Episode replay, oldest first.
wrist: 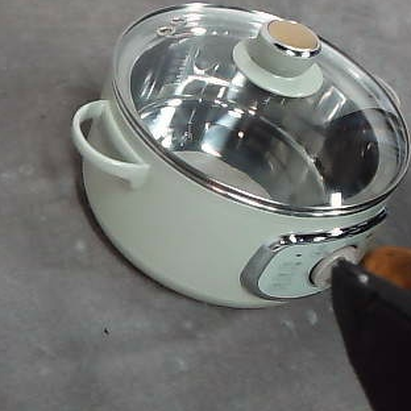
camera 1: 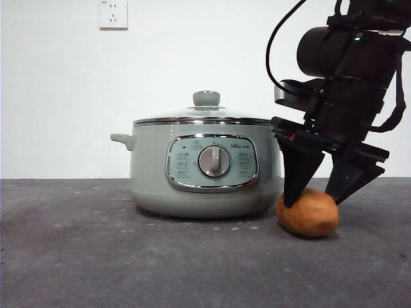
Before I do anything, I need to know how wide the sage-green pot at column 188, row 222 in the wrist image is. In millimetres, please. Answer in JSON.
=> {"estimate_mm": 215}
